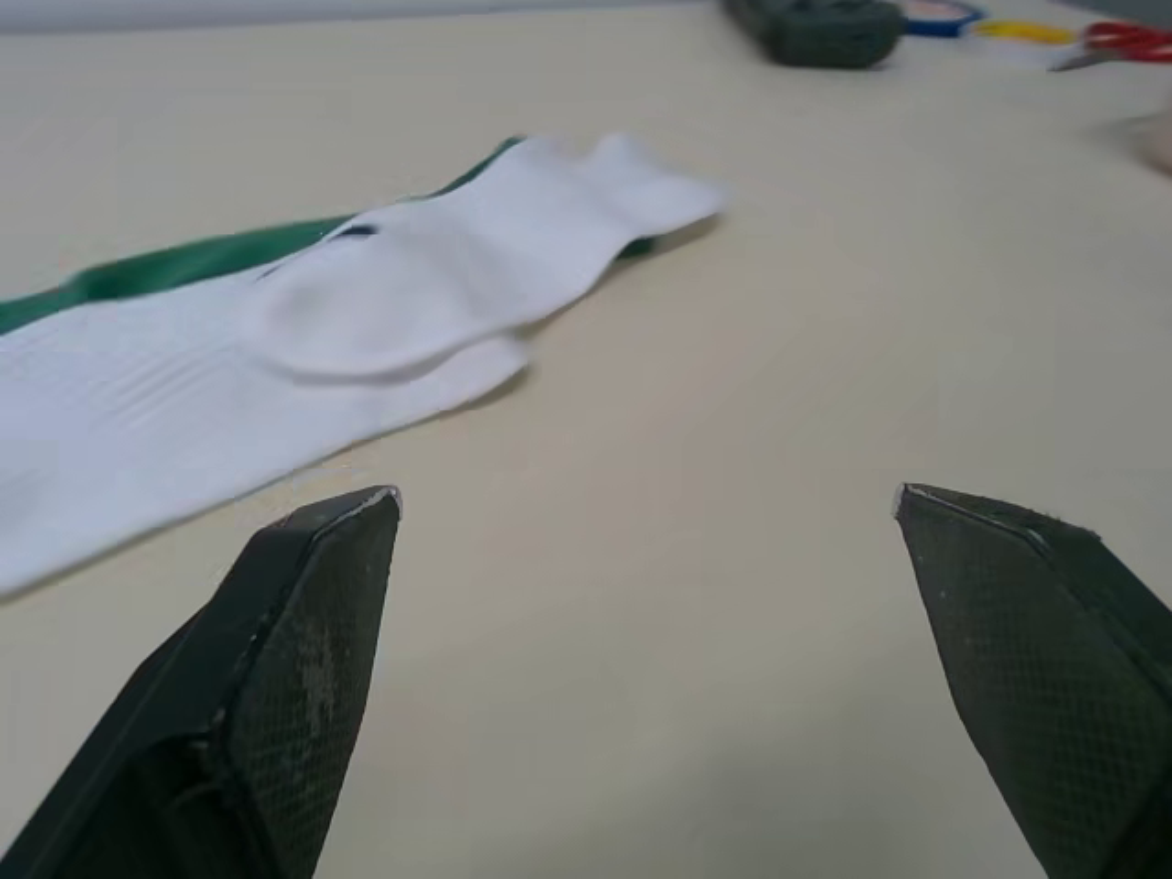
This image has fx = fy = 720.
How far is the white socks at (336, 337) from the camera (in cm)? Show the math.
Actual size ≈ 6.7 cm
Opposite edges: (300, 251), (376, 434)
Size in pixels = √((376 - 300)² + (434 - 251)²) = 198 px
Depth = focal length · actual size / size in pixels = 720 · 6.7 / 198 = 24.4 cm
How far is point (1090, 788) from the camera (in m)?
0.064
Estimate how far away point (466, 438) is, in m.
0.243
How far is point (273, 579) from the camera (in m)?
0.068
